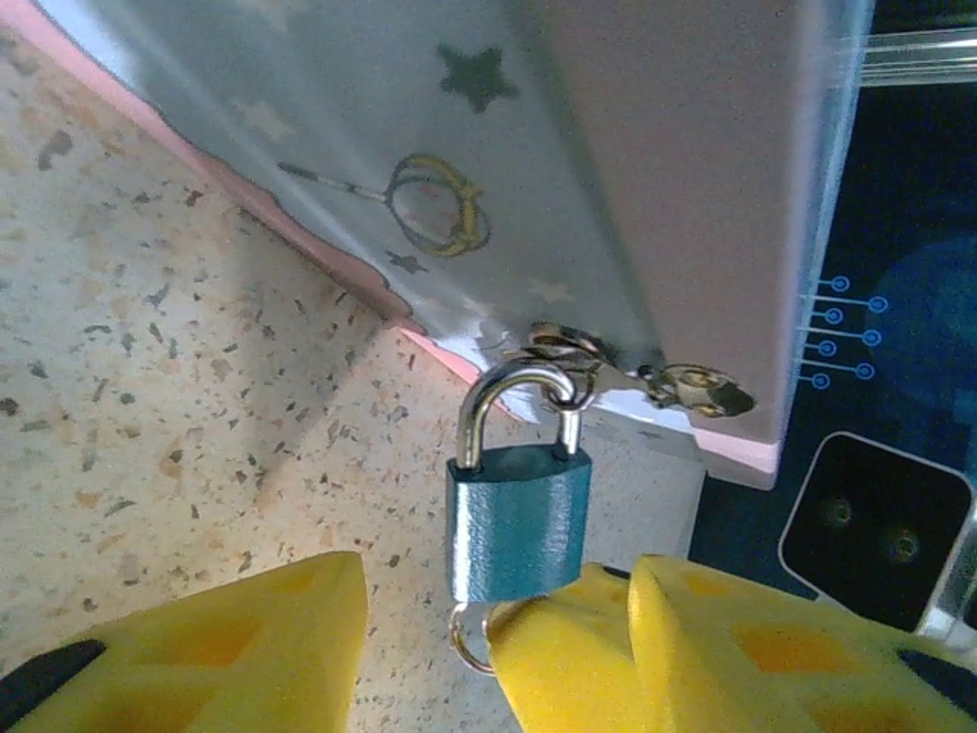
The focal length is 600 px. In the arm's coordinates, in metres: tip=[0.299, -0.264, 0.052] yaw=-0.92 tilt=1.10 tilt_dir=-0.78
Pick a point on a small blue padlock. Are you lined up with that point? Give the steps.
Small blue padlock: pixel (516, 519)
Where the gripper would land, going straight down: (461, 571)
Gap right in the picture ~ 0.007 m
Gap up in the picture ~ 0.007 m
Picture right, in the arm's axes = (cos(yaw), sin(yaw)) = (cos(-0.92), sin(-0.92)) = (0.606, -0.796)
Picture up, in the arm's axes = (-sin(yaw), cos(yaw)) = (0.796, 0.606)
Move = gap right * picture right + gap up * picture up = 0.007 * (0.606, -0.796) + 0.007 * (0.796, 0.606) = (0.010, -0.001) m
New position = tip + move = (0.299, -0.264) + (0.010, -0.001) = (0.309, -0.265) m
Distance to move = sqrt(0.010**2 + (-0.001)**2) = 0.010 m
Lined up (within 0.02 m)? 0.010 < 0.02, so yes
